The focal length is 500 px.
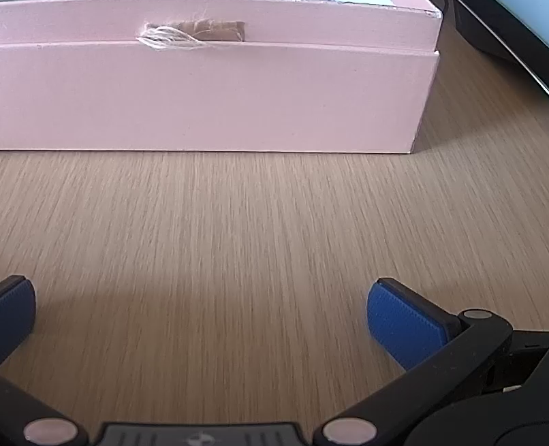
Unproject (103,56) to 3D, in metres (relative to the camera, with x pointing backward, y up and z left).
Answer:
(-0.173, 0.062, 0.062)

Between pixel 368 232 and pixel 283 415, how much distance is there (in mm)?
81

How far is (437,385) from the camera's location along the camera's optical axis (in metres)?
0.072

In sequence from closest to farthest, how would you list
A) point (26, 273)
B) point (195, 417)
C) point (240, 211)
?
point (195, 417) < point (26, 273) < point (240, 211)

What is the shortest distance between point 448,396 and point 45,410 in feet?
0.188

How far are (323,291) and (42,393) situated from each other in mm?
95

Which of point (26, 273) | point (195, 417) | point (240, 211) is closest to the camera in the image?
point (195, 417)

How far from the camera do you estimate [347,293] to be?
170 millimetres

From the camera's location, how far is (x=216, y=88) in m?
0.191

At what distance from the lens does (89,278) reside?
0.162 metres

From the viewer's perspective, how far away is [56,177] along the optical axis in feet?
0.637

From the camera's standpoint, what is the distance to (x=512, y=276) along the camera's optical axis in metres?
0.182

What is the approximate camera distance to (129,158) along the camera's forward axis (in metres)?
0.207

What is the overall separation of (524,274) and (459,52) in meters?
0.194

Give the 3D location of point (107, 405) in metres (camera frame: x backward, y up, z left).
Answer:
(-0.132, -0.052, 0.045)

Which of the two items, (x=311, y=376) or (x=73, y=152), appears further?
(x=73, y=152)

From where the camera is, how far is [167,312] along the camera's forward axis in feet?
0.515

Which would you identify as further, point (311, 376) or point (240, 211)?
point (240, 211)

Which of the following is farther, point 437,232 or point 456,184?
point 456,184

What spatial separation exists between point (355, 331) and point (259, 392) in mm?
38

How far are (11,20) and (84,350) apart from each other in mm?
121

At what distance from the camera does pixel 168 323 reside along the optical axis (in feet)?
0.506

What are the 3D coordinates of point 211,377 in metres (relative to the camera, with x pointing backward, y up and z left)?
(-0.143, -0.045, 0.017)
